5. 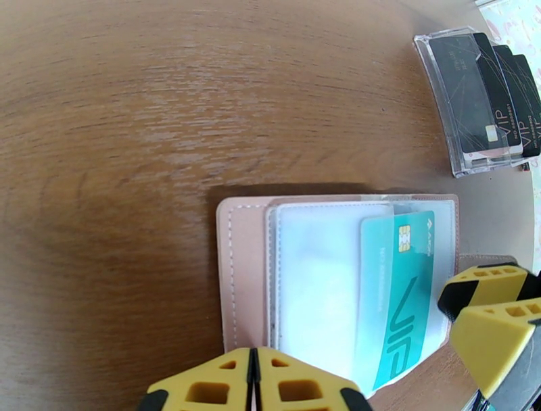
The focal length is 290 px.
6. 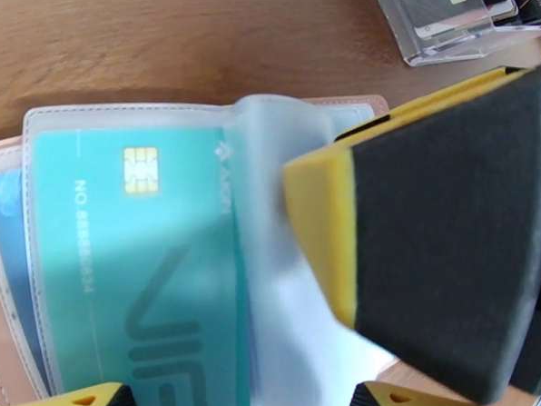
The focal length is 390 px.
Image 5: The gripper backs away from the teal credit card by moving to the left.
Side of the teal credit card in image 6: left.
